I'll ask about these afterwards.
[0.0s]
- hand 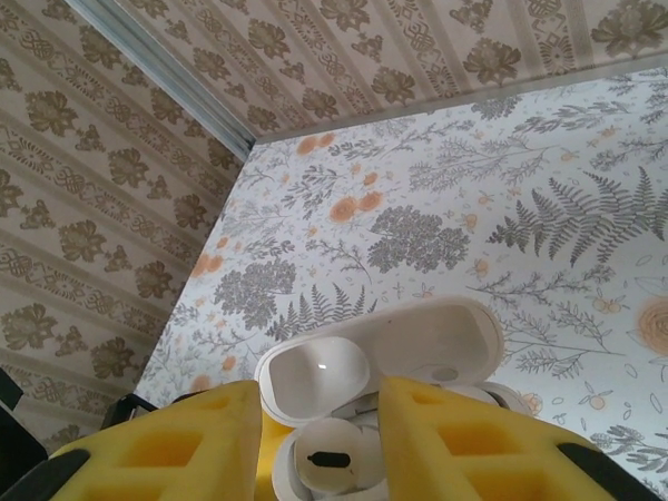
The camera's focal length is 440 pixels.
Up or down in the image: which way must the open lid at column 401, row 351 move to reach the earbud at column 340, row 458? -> down
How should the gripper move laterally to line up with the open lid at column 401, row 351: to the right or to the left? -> right
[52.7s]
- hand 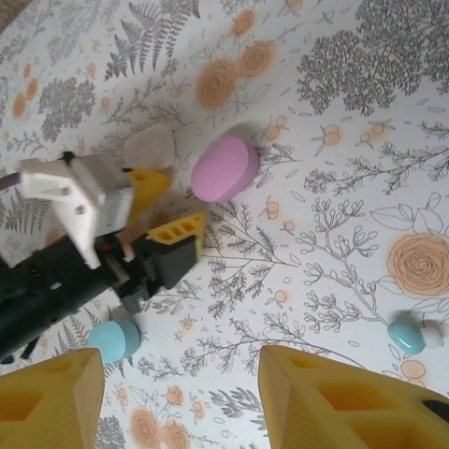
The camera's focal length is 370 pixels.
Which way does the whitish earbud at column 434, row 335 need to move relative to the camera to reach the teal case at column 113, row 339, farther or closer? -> farther
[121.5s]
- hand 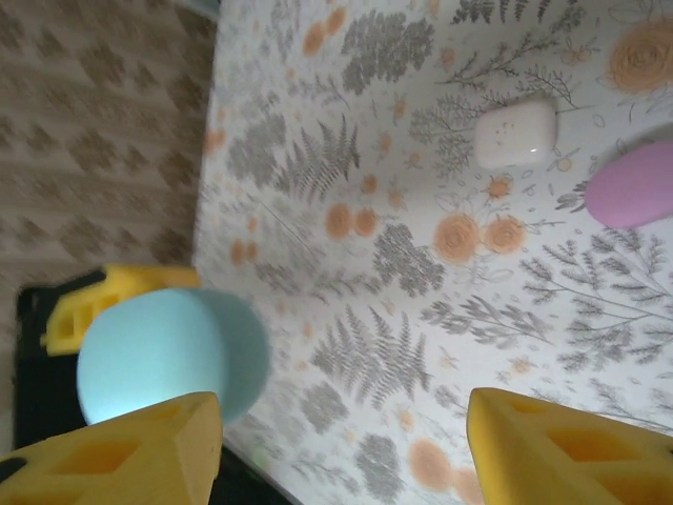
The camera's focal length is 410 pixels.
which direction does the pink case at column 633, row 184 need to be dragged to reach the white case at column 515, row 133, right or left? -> left
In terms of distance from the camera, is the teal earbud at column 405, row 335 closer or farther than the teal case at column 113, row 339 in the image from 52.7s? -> closer
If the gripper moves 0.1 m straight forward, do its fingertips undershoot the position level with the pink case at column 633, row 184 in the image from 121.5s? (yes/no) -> yes
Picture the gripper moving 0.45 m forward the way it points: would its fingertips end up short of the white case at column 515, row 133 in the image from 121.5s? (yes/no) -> no
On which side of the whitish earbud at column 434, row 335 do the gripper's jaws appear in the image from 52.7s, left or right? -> left
